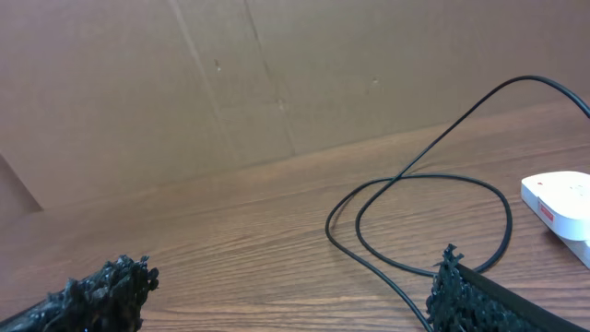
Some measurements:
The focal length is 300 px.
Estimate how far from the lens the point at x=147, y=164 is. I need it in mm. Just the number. 747
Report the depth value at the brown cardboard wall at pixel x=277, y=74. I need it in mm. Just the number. 590
